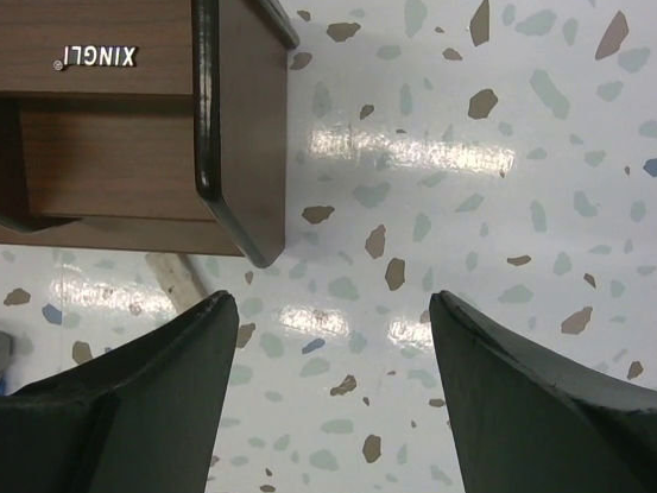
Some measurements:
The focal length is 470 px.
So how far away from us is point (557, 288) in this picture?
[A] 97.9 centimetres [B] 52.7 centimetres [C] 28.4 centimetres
[C]
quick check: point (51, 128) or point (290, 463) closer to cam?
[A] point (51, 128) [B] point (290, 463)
[A]
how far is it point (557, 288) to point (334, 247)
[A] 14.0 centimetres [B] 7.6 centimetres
[A]
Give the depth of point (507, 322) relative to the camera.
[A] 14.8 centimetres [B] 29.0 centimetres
[B]
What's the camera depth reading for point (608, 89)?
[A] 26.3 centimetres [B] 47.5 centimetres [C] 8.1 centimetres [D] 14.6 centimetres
[A]
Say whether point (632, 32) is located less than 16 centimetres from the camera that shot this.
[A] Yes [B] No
[B]
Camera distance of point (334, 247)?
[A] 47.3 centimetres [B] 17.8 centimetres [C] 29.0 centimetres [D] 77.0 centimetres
[C]
